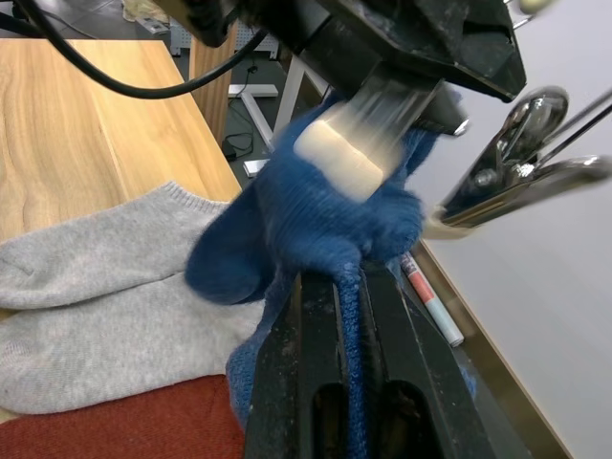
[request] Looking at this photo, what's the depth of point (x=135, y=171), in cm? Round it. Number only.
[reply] 35
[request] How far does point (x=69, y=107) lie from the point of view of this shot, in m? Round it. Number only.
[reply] 0.38
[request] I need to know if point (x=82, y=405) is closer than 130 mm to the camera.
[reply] no
